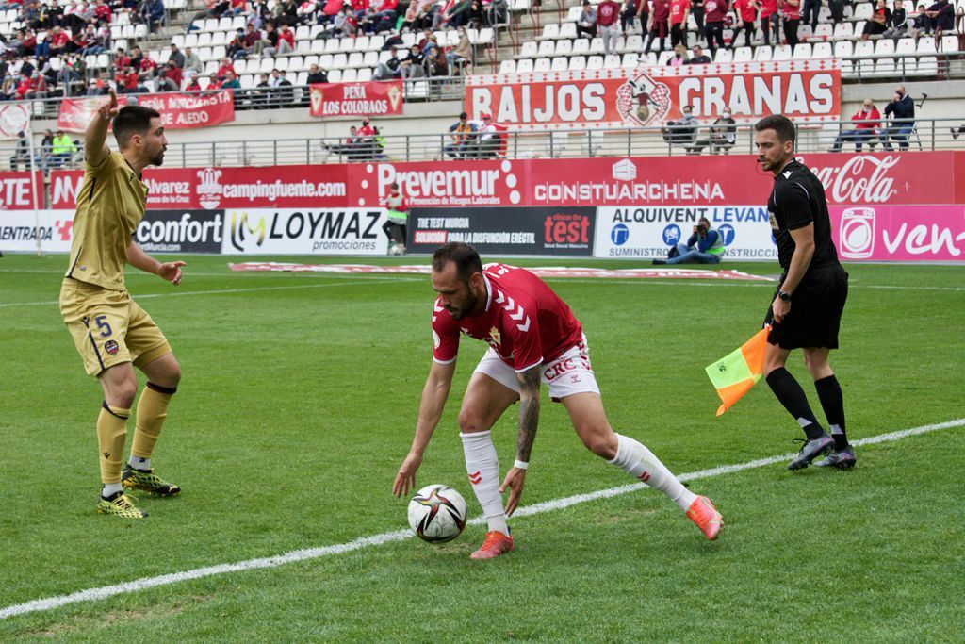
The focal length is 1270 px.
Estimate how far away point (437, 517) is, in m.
6.11
